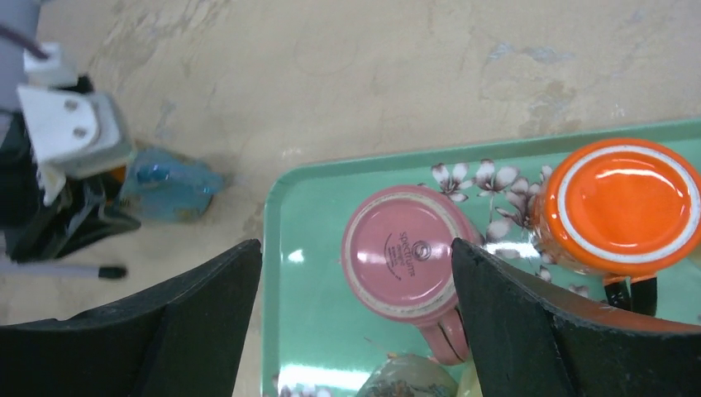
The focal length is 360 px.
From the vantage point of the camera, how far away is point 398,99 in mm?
366

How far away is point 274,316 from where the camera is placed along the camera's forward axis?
375 mm

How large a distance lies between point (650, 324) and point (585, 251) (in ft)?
0.55

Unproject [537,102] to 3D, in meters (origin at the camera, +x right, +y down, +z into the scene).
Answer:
(0.160, -0.090, 0.317)

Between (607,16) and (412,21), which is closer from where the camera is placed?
(607,16)

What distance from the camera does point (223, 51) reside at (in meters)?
0.47

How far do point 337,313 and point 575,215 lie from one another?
22.9 centimetres

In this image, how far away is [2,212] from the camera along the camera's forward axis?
0.24 meters

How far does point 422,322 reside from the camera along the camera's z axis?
0.22 meters

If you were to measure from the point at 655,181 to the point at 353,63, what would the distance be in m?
0.29

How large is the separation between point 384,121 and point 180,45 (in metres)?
0.34

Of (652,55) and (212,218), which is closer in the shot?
(652,55)

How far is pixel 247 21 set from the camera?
0.46 meters

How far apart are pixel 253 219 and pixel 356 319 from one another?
6.47 inches

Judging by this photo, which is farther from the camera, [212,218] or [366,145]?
[212,218]

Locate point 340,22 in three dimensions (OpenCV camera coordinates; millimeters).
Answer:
(-19, -205, 406)

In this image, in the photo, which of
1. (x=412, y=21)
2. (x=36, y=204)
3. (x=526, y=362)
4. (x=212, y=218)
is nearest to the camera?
(x=526, y=362)

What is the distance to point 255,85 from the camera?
43.8cm

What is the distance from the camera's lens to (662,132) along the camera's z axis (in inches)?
10.95

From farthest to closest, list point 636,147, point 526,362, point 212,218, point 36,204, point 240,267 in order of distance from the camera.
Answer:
point 212,218 > point 36,204 > point 636,147 > point 240,267 > point 526,362

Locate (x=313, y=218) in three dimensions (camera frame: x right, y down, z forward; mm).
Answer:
(-46, 16, 379)

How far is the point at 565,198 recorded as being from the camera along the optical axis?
8.60 inches

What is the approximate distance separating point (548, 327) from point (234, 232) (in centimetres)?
39.0
